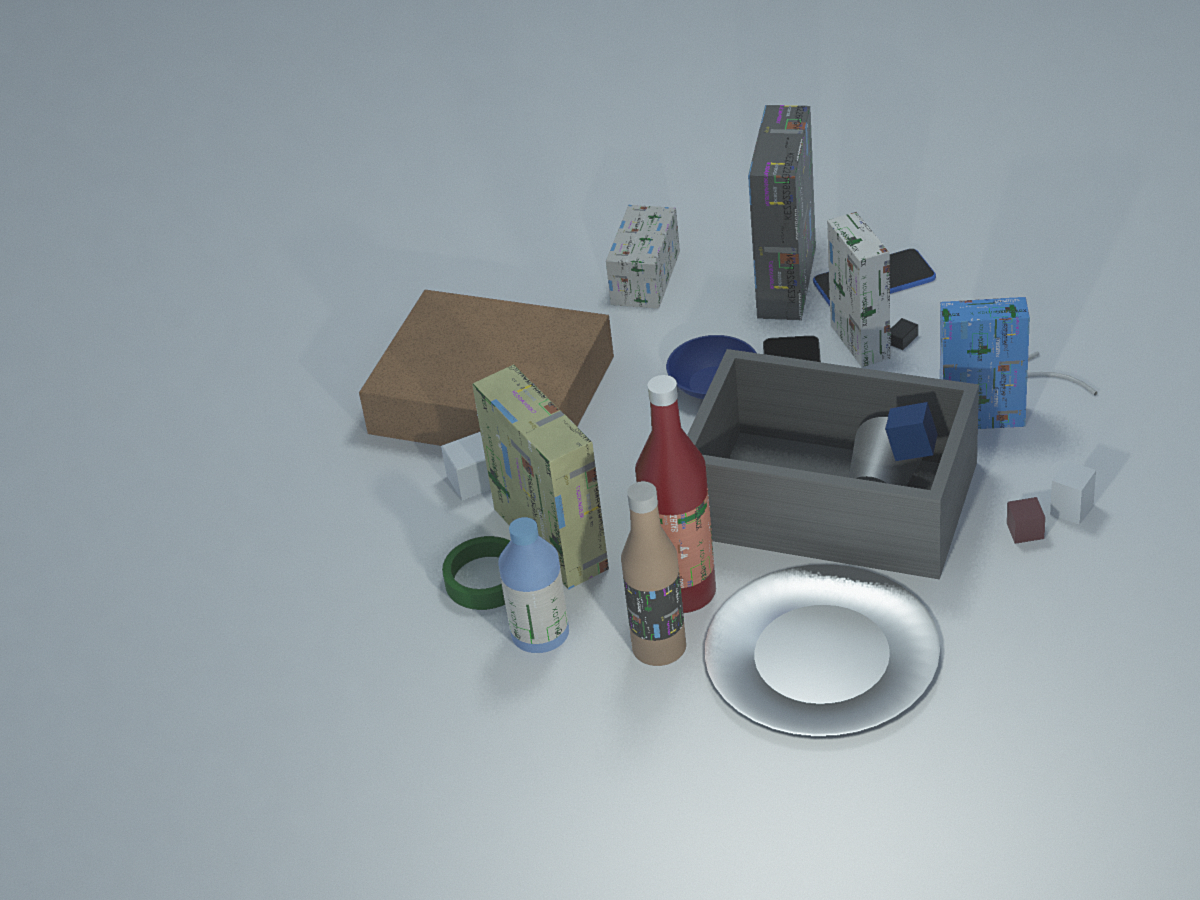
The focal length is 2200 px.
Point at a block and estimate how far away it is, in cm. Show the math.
Pixel: (911, 431)
Edges: (907, 406), (915, 457)
Apparent size = √((915 − 907)² + (457 − 406)²) = 52 px
Real size ≈ 5.8 cm
Distance = focal length × real size / apparent size = 2200 × 5.8 / 52 = 245.4 cm
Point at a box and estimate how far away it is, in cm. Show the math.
Pixel: (782, 211)
Edges: (778, 105), (786, 319)
Apparent size = √((786 − 778)² + (319 − 105)²) = 214 px
Real size ≈ 27.2 cm
Distance = focal length × real size / apparent size = 2200 × 27.2 / 214 = 279.6 cm
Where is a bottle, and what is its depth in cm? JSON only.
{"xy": [679, 493], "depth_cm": 233.2}
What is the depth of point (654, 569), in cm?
230.1
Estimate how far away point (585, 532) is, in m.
2.458
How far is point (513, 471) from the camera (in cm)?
248.5
